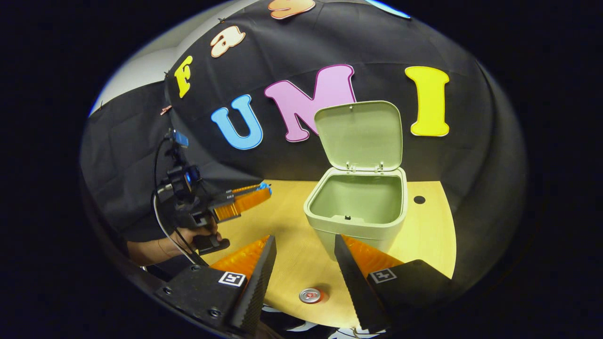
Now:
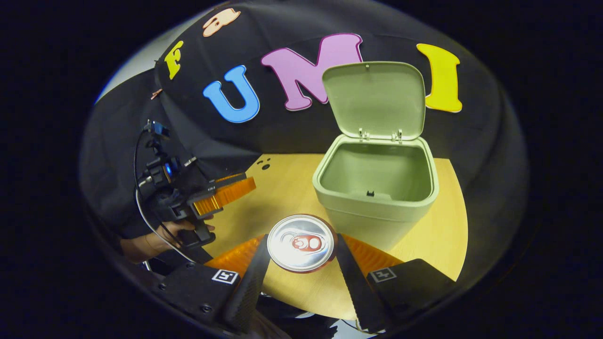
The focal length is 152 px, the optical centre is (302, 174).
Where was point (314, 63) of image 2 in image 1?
[311, 97]
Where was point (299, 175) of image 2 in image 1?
[297, 200]
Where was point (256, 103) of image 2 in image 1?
[259, 133]
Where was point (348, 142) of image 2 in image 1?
[337, 174]
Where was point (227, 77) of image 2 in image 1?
[233, 105]
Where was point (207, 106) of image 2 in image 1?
[215, 130]
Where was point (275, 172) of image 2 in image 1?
[275, 197]
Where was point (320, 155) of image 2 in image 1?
[315, 184]
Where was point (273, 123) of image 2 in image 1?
[274, 151]
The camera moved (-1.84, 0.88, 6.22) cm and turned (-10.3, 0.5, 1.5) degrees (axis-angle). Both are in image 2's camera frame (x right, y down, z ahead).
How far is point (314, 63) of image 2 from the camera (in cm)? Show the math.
Match in image 1: (311, 97)
Lens distortion: too large to triangulate
Depth ≈ 36.7 cm
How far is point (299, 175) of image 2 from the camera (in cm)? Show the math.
Match in image 1: (297, 200)
Lens distortion: small
Without the rotation = (297, 200) rotated by (10.3, -0.5, -1.5) degrees = (296, 173)
Parallax in x = 296 - 299 = -3 px, too small to triangulate
Depth ≈ 70.1 cm
